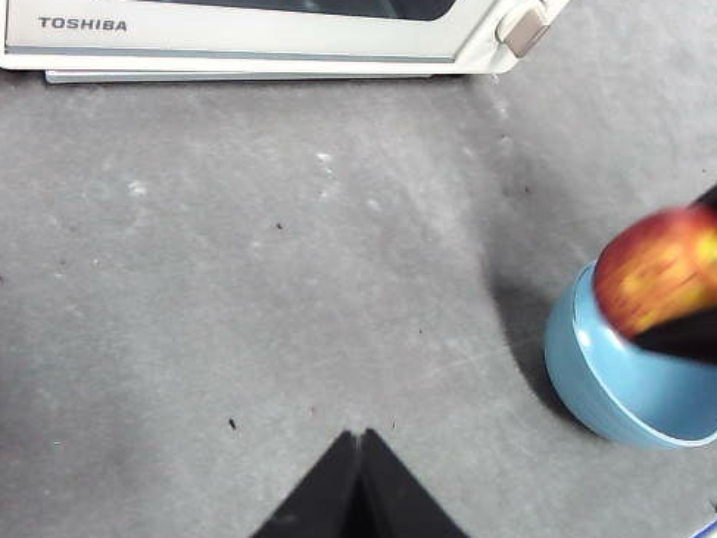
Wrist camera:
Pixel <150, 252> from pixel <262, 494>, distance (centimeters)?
14 centimeters
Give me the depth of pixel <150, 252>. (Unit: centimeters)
35 centimeters
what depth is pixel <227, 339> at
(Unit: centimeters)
34 centimeters
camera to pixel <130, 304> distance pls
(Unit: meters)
0.33 meters
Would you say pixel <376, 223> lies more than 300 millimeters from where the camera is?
yes
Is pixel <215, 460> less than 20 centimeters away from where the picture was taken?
no
